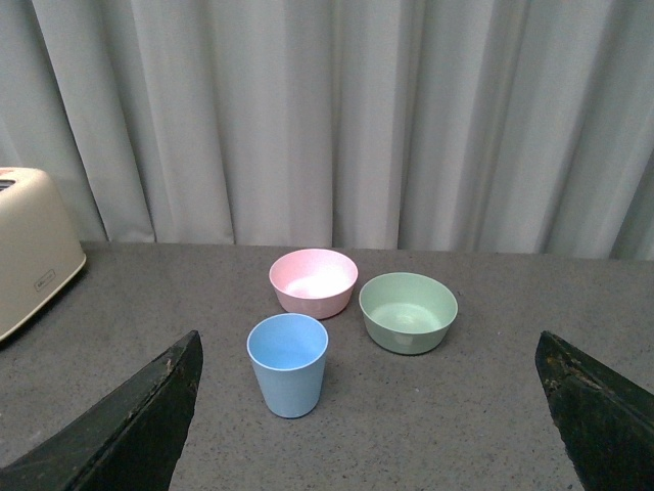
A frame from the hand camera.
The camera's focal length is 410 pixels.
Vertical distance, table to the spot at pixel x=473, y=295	0 centimetres
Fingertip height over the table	28 centimetres
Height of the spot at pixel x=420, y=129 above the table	20 centimetres
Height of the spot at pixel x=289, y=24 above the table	34 centimetres
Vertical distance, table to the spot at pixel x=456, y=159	16 centimetres
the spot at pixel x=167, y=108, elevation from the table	24 centimetres
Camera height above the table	35 centimetres
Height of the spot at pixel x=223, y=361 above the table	0 centimetres
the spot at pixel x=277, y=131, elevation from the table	20 centimetres
